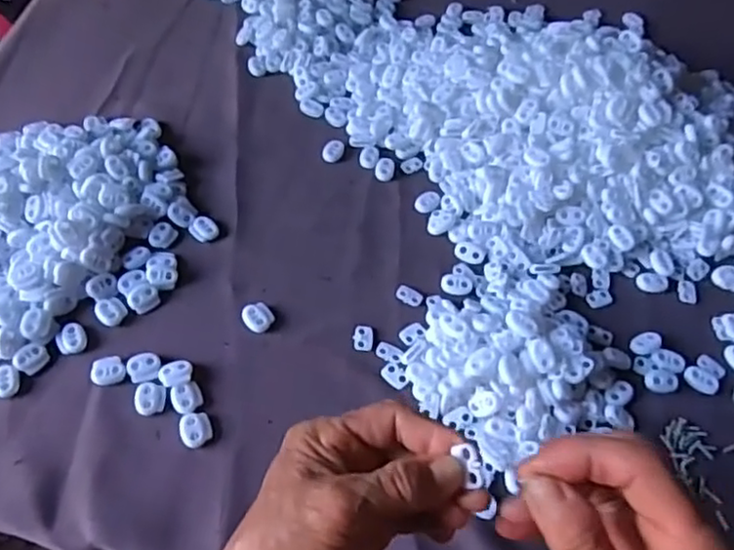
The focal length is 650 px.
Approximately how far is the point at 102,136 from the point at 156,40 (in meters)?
0.14

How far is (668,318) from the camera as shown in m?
0.50

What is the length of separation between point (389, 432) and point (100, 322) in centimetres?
24.9

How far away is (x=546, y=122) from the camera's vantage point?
1.799 feet

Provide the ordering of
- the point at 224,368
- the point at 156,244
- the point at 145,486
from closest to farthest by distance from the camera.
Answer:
the point at 145,486, the point at 224,368, the point at 156,244

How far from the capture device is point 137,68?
58.8 centimetres

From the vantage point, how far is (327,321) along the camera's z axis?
0.47 m

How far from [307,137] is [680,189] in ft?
0.99

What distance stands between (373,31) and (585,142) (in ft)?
0.76

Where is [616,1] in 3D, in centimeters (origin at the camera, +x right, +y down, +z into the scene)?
(26.5, -29.3, 72.8)

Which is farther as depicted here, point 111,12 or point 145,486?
point 111,12

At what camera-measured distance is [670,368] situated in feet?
1.55

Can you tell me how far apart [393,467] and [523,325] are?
20.5cm

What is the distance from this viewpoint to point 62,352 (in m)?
0.43

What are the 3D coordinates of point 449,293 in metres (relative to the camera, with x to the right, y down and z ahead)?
(0.060, 0.013, 0.488)

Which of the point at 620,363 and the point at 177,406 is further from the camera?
the point at 620,363

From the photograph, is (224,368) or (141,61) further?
(141,61)

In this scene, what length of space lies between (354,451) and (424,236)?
0.844 feet

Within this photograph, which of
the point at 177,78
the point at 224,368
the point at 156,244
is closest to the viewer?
the point at 224,368

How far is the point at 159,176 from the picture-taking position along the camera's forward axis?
508 millimetres

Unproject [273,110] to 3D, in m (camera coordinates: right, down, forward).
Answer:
(-0.083, -0.146, 0.574)

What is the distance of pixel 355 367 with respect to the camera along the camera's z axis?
0.45 metres

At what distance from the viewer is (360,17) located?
645 millimetres
